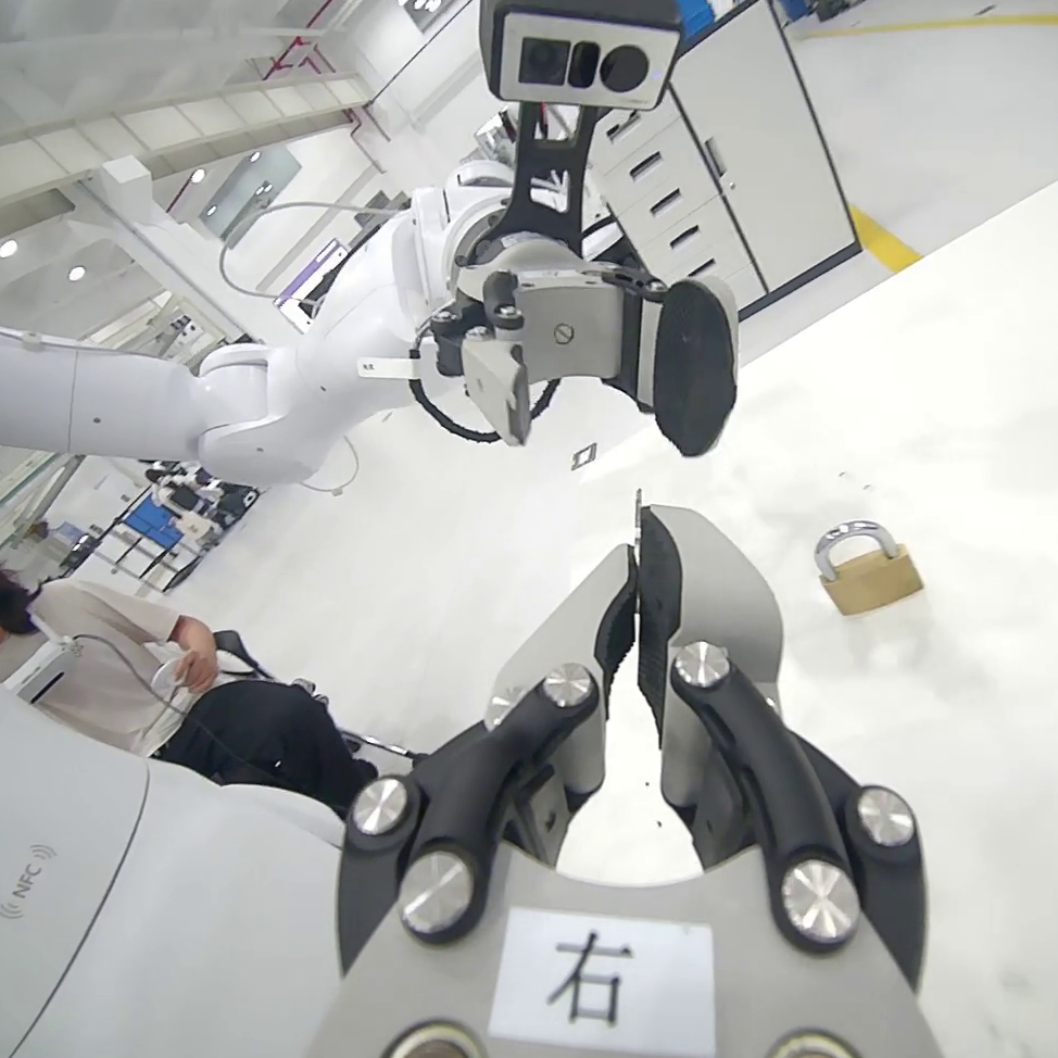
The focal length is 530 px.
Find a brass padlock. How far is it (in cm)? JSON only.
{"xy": [869, 581], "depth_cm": 27.0}
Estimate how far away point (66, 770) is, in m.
0.281
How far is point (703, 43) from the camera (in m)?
1.637
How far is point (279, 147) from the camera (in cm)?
529.9
